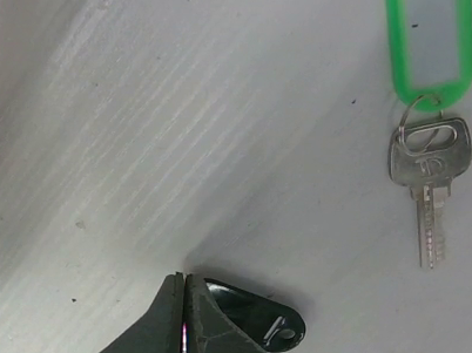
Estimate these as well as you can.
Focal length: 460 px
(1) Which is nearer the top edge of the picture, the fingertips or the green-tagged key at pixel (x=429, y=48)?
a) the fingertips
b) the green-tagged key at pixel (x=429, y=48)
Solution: b
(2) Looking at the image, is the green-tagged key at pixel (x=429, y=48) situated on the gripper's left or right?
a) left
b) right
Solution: b
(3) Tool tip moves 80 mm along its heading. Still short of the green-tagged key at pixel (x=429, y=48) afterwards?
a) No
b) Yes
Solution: a
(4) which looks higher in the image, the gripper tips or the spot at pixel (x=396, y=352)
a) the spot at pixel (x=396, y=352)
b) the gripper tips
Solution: b
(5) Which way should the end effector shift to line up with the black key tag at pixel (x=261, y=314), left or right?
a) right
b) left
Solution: a
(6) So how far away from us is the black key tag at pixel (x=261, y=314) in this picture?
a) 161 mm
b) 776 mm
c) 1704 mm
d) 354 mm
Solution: a
